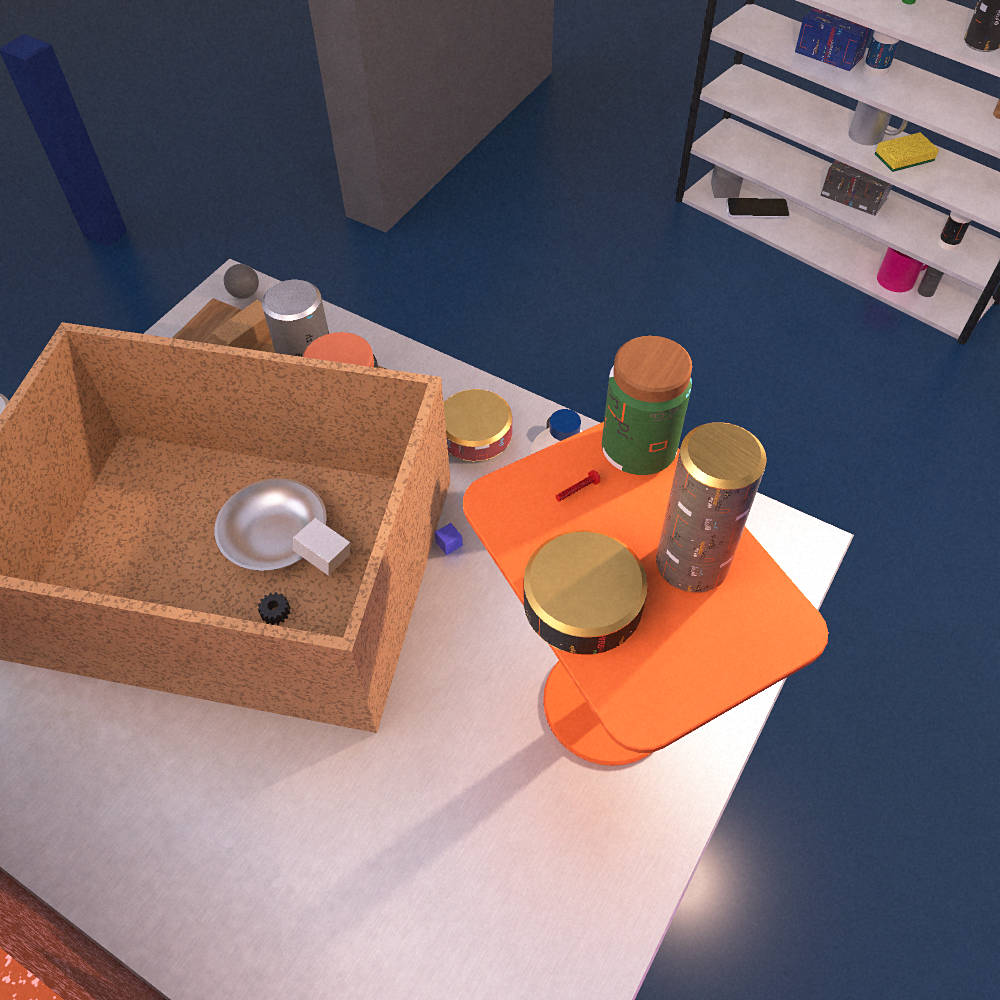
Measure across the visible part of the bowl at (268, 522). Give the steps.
True size ~ 11.1 cm
Edge pixels: (239, 565), (297, 481)
Size in the image = sqrt((297 - 239)**2 + (565 - 481)**2) = 102 px
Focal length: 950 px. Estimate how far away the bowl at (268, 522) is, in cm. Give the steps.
Distance from the camera = focal length * true size / size in the image = 950 * 11.1 / 102 = 103.4 cm
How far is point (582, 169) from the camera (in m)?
2.484
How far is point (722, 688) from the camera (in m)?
0.642
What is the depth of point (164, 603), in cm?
97.4
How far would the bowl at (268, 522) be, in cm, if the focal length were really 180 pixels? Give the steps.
Distance from the camera = focal length * true size / size in the image = 180 * 11.1 / 102 = 19.6 cm
